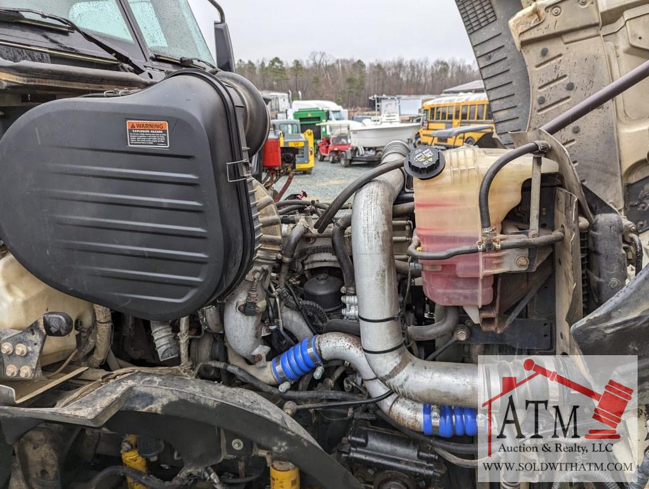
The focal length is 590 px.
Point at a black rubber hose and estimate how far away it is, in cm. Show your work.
Pixel: (277, 391)
Opposite edges: (196, 368), (360, 399)
Size in the image = √((360 − 196)² + (399 − 368)²) = 167 px
Physical size ≈ 45.4 cm
Distance = focal length × physical size / size in the image = 590 × 45.4 / 167 = 160.4 cm
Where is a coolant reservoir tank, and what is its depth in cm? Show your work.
Pixel: (463, 221)
Opposite edges: (441, 304), (487, 148)
Size in the image = √((487 − 441)² + (304 − 148)²) = 163 px
Physical size ≈ 38.4 cm
Distance = focal length × physical size / size in the image = 590 × 38.4 / 163 = 139.0 cm
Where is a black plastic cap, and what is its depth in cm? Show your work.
Pixel: (424, 162)
Opposite edges: (404, 167), (443, 158)
Size in the image = √((443 − 404)² + (167 − 158)²) = 40 px
Physical size ≈ 9.6 cm
Distance = focal length × physical size / size in the image = 590 × 9.6 / 40 = 141.6 cm
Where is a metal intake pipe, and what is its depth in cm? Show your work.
Pixel: (386, 302)
Opposite edges: (361, 188), (426, 402)
Size in the image = √((426 − 361)² + (402 − 188)²) = 224 px
Physical size ≈ 55.6 cm
Distance = focal length × physical size / size in the image = 590 × 55.6 / 224 = 146.4 cm
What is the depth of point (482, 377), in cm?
146.6
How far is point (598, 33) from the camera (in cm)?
223.1
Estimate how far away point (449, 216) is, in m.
1.391
